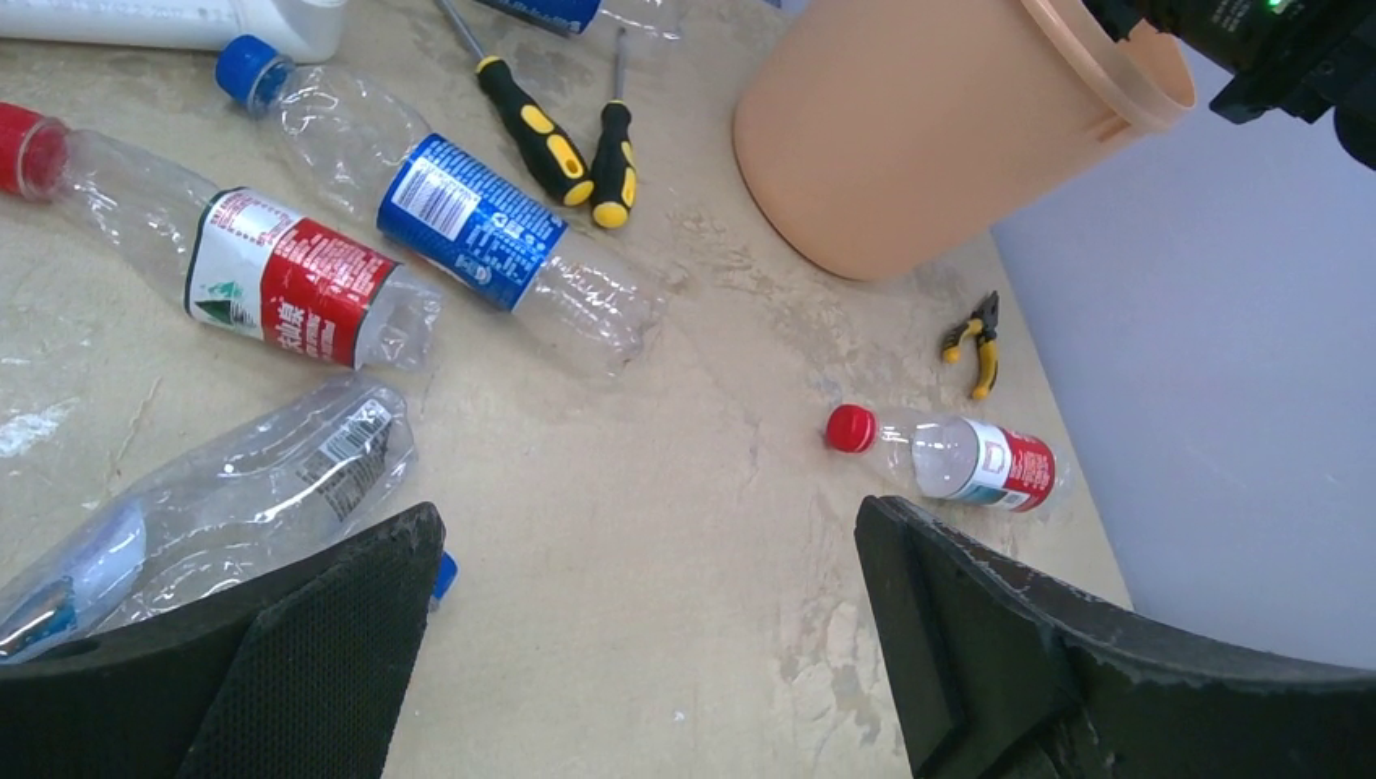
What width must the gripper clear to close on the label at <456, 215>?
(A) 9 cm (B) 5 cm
B
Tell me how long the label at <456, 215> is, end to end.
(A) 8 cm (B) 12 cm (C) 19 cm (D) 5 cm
A
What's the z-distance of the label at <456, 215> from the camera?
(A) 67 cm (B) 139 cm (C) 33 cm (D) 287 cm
C
